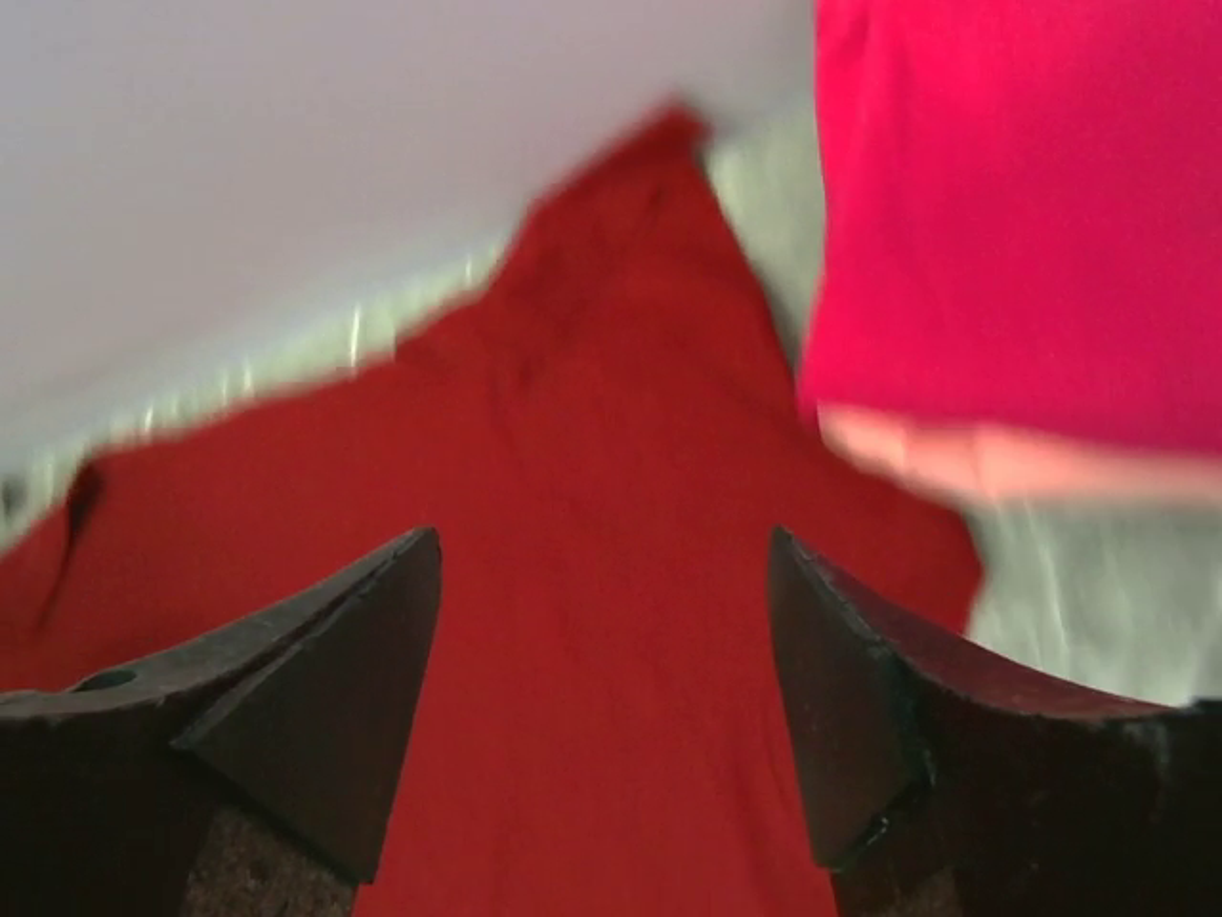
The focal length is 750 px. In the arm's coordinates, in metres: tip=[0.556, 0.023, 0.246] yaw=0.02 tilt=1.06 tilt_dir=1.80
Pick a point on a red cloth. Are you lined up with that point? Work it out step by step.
Red cloth: pixel (592, 428)
Where the gripper would land if lowered vertically: (782, 558)
Gap right in the picture ≈ -0.097 m
Gap up in the picture ≈ 0.068 m
Picture right, in the arm's axes = (cos(yaw), sin(yaw)) = (cos(0.02), sin(0.02)) = (1.000, 0.020)
Picture up, in the arm's axes = (-sin(yaw), cos(yaw)) = (-0.020, 1.000)
Move = gap right × picture right + gap up × picture up = -0.097 × (1.000, 0.020) + 0.068 × (-0.020, 1.000) = (-0.098, 0.066) m
New position = tip + move = (0.556, 0.023) + (-0.098, 0.066) = (0.458, 0.089) m
Distance to move = √((-0.098)² + 0.066²) = 0.118 m
Lined up (within 0.02 m)? 0.118 ≥ 0.02, so no
